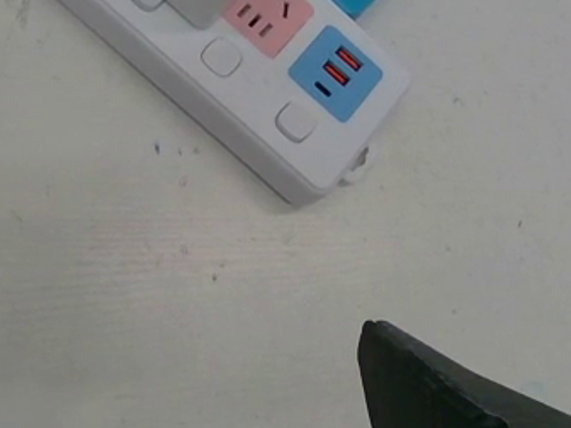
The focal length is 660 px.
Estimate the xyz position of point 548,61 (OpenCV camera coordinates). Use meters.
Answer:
(0.141, -0.082, 0.377)

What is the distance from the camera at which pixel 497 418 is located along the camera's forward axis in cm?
9.3

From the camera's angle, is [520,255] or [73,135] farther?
[520,255]

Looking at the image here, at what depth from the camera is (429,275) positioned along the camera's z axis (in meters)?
0.328

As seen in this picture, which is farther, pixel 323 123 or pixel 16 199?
pixel 323 123

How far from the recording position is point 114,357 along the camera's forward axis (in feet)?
0.884

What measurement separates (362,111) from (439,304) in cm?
10.1

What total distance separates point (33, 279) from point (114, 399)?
0.198ft

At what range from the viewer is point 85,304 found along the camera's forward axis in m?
0.270

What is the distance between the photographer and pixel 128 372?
0.887ft

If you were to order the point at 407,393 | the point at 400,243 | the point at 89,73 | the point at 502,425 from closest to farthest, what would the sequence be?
1. the point at 502,425
2. the point at 407,393
3. the point at 89,73
4. the point at 400,243

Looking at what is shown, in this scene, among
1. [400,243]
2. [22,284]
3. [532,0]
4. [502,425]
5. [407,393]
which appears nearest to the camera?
[502,425]

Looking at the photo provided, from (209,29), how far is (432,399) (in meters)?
0.211

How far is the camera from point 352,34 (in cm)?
30.4

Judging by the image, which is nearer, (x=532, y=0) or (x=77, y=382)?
(x=77, y=382)

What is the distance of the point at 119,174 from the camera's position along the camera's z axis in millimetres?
285

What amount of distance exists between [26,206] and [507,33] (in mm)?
266

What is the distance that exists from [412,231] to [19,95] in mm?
193

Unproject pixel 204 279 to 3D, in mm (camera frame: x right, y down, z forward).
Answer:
(-36, 29, 289)

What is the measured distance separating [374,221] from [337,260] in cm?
2.8

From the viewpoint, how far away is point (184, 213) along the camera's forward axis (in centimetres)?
29.2

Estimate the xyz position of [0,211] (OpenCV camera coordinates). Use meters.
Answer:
(-0.119, -0.001, 0.264)

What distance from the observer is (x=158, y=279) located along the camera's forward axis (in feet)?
0.926
